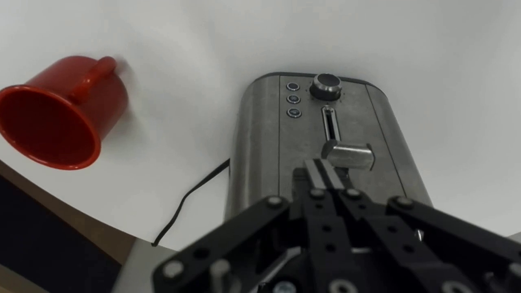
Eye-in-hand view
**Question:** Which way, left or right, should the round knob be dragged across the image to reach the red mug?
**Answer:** Left

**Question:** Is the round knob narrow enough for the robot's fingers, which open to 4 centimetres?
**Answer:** Yep

